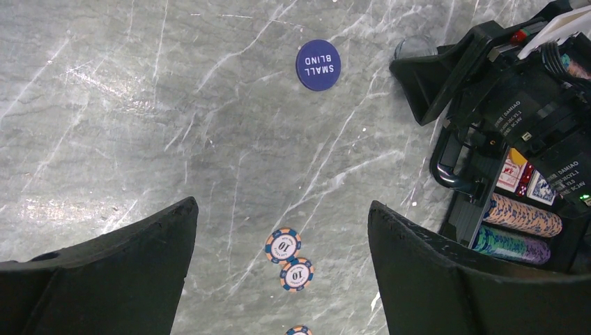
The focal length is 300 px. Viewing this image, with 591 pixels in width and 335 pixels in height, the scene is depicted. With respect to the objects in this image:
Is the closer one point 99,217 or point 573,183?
point 573,183

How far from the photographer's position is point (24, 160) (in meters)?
0.222

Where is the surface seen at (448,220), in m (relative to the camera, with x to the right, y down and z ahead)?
(0.206, 0.069, 0.401)

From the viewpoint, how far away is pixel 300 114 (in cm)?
29.8

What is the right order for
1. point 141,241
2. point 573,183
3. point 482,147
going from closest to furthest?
point 141,241
point 573,183
point 482,147

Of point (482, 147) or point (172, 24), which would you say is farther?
point (482, 147)

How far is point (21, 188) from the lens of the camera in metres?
0.225

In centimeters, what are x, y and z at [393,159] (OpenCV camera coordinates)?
(11.7, -1.2, 35.5)

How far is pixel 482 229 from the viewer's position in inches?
15.12

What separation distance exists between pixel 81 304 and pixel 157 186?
20.7 cm

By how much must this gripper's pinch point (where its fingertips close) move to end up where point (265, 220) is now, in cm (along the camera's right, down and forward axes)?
(-2.3, 3.5, 15.9)

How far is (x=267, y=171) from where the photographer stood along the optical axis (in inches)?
11.71

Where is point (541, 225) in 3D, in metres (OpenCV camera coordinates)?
(0.351, 0.079, 0.424)

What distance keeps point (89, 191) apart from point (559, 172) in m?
0.358

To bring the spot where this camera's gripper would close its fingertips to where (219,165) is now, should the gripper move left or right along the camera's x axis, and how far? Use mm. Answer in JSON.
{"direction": "left", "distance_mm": 64}

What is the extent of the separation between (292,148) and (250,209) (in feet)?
0.242

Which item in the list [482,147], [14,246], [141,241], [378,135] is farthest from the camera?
[482,147]

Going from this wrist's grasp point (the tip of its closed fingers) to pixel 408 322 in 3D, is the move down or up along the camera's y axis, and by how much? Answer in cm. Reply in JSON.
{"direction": "down", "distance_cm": 3.1}

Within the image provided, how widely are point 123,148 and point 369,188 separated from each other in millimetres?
253

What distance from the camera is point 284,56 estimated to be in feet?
0.918

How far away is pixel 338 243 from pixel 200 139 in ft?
0.639

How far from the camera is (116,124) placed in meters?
0.240

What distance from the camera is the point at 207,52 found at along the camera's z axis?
25.4 cm

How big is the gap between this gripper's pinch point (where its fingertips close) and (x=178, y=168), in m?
0.152

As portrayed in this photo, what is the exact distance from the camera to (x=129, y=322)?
0.087 meters
